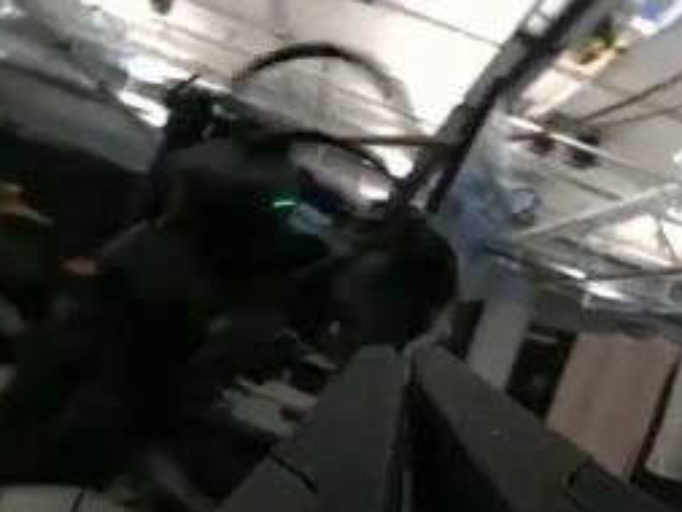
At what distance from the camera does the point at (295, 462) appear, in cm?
I'd say 7.5 cm.

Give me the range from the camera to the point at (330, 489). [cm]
It's about 6.9 cm away.

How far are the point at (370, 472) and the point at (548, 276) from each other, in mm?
Looks like 5157 mm.

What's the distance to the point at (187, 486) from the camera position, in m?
Somewhere near 0.392 m.

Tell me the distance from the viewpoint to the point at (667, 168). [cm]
Approximately 475.1 cm.

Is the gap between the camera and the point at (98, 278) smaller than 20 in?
Yes

